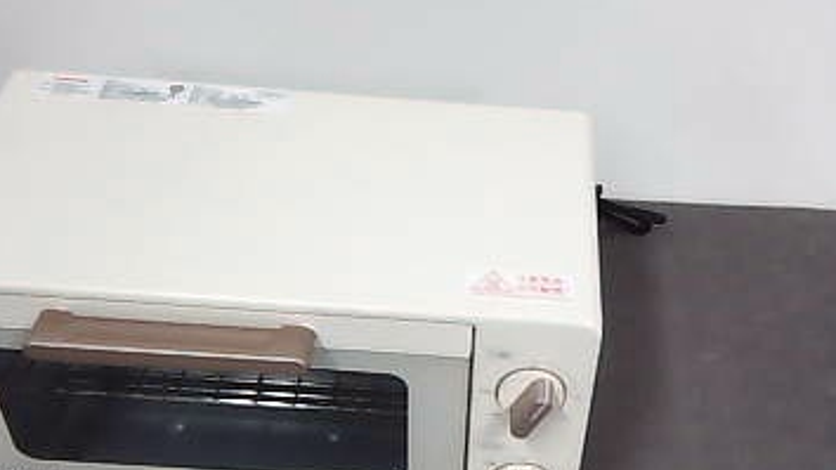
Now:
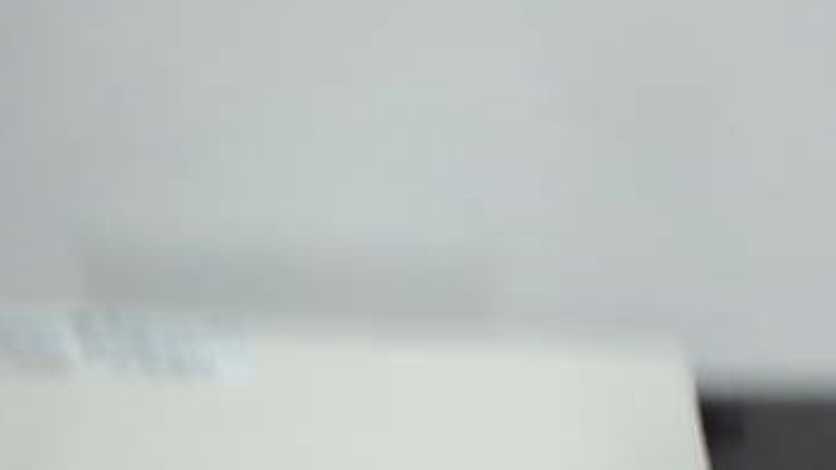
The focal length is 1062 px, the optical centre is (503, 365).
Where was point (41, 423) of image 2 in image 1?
[141, 135]
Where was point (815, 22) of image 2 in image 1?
out of view
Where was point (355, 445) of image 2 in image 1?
[353, 155]
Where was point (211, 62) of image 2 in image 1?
out of view
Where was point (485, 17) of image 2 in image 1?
out of view
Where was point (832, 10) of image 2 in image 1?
out of view
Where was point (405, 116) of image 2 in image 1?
out of view
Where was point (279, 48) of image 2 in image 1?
out of view
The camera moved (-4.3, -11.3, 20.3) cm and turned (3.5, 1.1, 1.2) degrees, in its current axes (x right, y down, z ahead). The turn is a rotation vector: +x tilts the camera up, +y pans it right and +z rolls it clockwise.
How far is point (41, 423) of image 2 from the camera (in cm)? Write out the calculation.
Match in image 1: (141, 135)
Lens distortion: small
Corrected for the turn = (141, 135) rotated by (-3.5, -1.1, -1.2) degrees = (118, 209)
Shift in y = 209 − 423 = -214 px
Pixels from centre = 209 − 365 = -156 px
Depth = (focal length × move down − pixels from centre × move ahead) ÷ shift = (1062 × (-11.3) − (-156) × 20.3) ÷ (-214) = (-12000.6 − (-3166.8)) ÷ (-214) = -8833.8 ÷ (-214) = 41.3 cm
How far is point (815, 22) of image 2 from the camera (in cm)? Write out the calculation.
Match in image 1: out of view, so can't triangulate
Depth by eye ≈ 59.1 cm
